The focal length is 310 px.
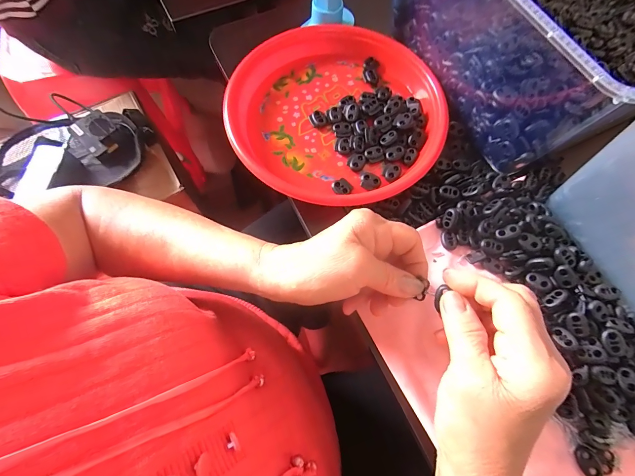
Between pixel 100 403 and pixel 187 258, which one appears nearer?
pixel 100 403

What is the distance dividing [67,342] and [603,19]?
0.553m

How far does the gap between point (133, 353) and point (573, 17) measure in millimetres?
491

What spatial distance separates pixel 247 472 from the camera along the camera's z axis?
0.198 meters

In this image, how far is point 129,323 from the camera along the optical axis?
203 mm

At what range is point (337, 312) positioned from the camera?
81.9 centimetres

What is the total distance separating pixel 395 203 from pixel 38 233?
30.2 cm

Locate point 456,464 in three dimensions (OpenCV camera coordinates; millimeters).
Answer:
(80, 130, 178)

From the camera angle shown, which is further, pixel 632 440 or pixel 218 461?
pixel 632 440

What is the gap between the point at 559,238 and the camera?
292 millimetres

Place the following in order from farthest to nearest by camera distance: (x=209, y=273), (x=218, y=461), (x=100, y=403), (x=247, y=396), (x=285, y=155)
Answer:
(x=285, y=155) → (x=209, y=273) → (x=247, y=396) → (x=218, y=461) → (x=100, y=403)

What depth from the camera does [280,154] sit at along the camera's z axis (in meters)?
0.346

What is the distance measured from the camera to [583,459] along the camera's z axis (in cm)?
24.6

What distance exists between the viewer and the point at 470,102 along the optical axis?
0.324 metres

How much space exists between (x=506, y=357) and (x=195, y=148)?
158.6 cm

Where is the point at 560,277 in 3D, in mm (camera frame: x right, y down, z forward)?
(216, 35, 276)

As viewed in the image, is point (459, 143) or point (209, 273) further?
point (459, 143)

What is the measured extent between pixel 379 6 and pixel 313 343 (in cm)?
72.6

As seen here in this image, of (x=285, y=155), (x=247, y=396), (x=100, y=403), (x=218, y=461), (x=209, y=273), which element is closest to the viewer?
(x=100, y=403)

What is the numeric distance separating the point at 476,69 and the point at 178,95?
125.5 cm

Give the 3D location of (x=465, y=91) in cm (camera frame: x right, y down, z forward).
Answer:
(15.6, -15.4, 32.6)

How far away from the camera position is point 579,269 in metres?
0.279

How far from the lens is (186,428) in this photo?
18.8 cm
